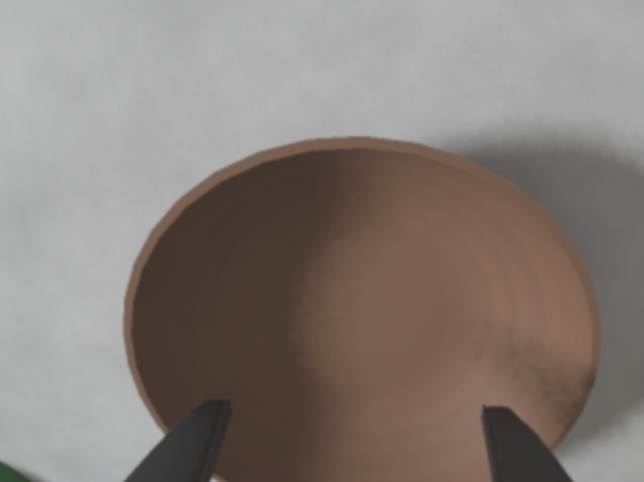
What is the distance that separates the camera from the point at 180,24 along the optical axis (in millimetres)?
161

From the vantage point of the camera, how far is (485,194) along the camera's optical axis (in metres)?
0.145

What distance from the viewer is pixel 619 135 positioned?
0.520 feet

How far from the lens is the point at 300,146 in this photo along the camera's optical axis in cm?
13.2

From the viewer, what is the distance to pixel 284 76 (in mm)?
165

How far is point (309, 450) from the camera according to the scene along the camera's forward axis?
207 millimetres

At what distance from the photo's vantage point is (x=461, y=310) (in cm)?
18.8

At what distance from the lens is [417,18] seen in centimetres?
15.2

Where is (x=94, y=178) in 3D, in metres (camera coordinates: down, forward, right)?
(-0.023, 0.187, -0.084)

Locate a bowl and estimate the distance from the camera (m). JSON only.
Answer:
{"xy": [361, 325], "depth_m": 0.195}

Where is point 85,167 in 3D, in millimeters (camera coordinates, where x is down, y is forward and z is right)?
(-26, 185, -87)
